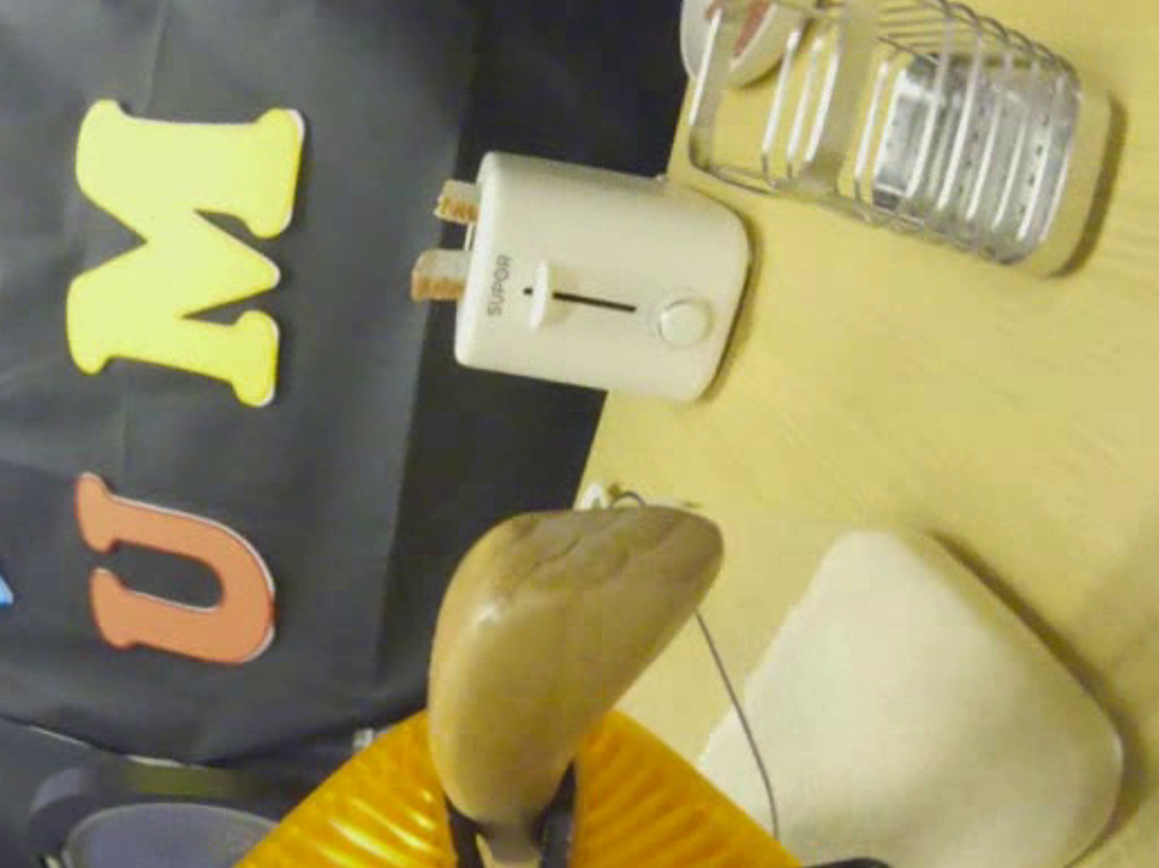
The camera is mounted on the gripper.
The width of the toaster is 6.4 inches.
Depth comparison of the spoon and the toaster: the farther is the toaster.
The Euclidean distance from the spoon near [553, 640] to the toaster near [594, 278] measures 12.6 inches.
